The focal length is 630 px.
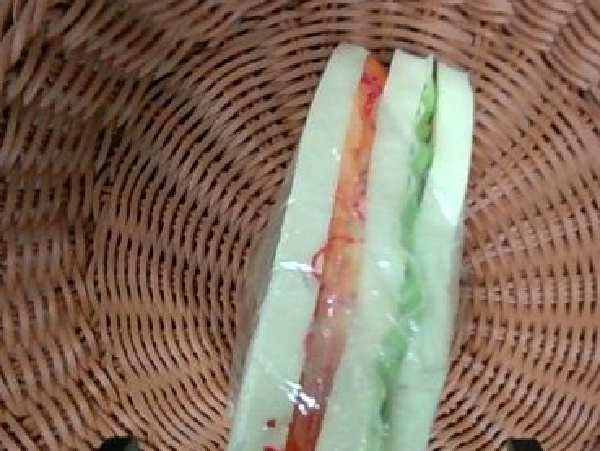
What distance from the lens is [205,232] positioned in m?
0.253

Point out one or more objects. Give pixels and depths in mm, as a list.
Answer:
- reddish-brown wicker basket (70,207): 255 mm
- wrapped sandwich (358,318): 153 mm

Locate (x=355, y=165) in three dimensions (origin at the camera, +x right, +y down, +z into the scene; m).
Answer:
(0.016, -0.017, 0.178)

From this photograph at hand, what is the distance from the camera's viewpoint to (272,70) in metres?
0.233

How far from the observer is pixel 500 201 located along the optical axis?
8.76 inches

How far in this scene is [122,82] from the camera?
238 millimetres

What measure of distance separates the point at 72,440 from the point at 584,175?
8.70 inches

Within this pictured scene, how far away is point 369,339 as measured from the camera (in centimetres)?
15.1

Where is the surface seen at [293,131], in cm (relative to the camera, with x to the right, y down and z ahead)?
(-0.2, -3.5, 23.8)

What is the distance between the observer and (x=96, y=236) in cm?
26.3

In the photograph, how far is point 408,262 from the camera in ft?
0.543

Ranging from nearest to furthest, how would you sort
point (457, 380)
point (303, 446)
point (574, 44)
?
point (303, 446), point (574, 44), point (457, 380)

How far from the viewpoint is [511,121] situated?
0.710ft

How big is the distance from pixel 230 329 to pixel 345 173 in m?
0.107

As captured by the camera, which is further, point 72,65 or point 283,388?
point 72,65

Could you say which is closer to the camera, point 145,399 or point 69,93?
point 69,93

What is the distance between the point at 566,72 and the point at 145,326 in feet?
0.618

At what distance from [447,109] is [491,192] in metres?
0.044
